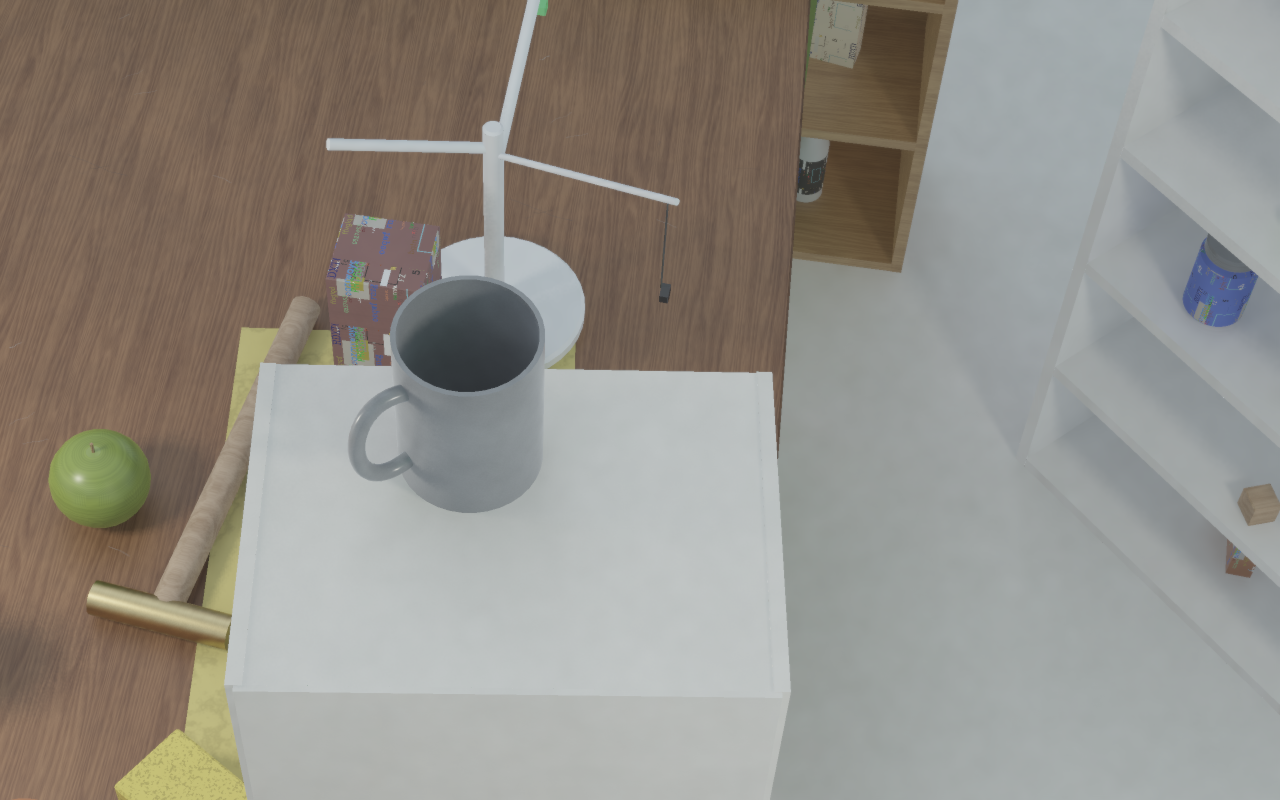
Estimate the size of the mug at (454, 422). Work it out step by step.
True span ≈ 13.4 cm
Edge pixels: (425, 500), (508, 285)
Span in pixels = √((508 - 425)² + (500 - 285)²) = 230 px
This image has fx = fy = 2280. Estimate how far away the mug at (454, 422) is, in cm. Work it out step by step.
Distance from the camera = focal length · true span / span in pixels = 2280 · 13.4 / 230 = 132.8 cm
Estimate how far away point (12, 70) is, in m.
2.06
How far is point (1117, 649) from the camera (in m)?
2.65
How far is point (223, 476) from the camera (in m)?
1.77
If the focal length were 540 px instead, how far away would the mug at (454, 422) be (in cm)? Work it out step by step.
Distance from the camera = focal length · true span / span in pixels = 540 · 13.4 / 230 = 31.5 cm
